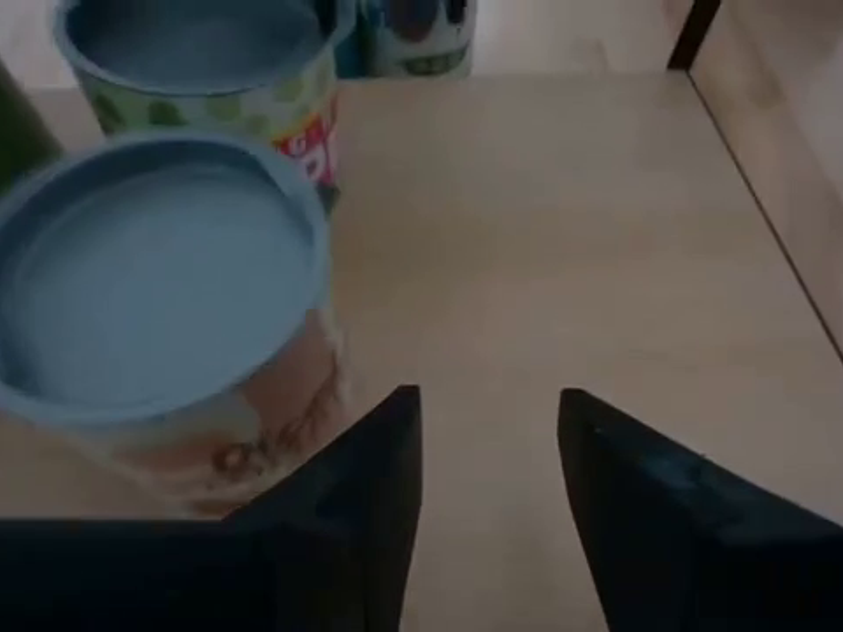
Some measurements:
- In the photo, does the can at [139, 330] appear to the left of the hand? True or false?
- True.
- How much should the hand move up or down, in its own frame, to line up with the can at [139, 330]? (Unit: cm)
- Seen from the wrist camera, the can at [139, 330] sits off the gripper axis vertically, at 1.9cm up.
